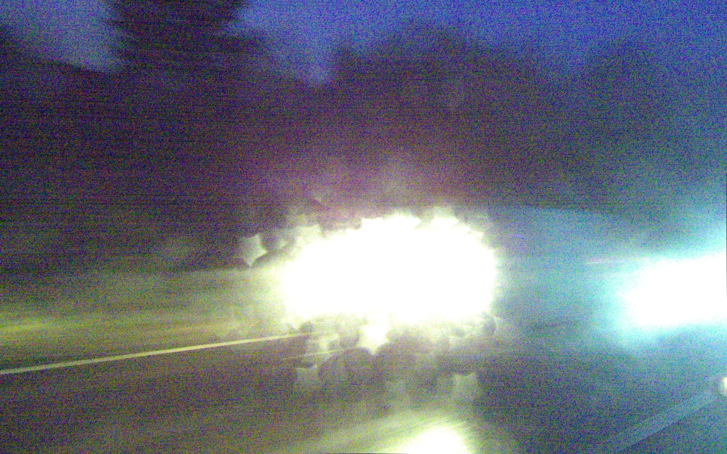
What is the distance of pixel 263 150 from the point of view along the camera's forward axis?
513 inches

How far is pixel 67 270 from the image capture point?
24.8ft

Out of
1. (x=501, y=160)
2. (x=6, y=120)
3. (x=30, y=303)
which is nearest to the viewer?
(x=30, y=303)

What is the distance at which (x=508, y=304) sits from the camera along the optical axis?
4.57m

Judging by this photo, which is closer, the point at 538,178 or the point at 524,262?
the point at 524,262

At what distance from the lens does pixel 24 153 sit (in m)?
9.89

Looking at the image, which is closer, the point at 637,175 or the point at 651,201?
the point at 637,175

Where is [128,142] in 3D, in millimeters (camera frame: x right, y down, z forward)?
(-6743, -2389, 10581)

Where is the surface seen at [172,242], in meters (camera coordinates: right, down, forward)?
(-4.71, 0.30, 9.08)

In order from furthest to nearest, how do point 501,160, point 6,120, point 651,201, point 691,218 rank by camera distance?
1. point 691,218
2. point 651,201
3. point 501,160
4. point 6,120

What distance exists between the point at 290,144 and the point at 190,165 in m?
4.43

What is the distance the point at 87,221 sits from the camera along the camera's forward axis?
9028 millimetres

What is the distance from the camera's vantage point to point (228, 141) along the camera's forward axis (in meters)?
14.0

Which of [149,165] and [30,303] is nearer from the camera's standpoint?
[30,303]

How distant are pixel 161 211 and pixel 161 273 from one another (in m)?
2.43

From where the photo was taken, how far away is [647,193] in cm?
2222

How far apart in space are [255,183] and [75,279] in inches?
227

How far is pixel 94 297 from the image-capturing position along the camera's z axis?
22.4 feet

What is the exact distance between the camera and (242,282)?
27.2ft

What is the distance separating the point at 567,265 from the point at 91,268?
29.7 ft

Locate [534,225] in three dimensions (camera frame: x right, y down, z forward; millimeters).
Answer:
(2328, -56, 5163)

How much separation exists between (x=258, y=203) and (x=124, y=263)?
436 cm

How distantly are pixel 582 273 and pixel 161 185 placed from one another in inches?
421
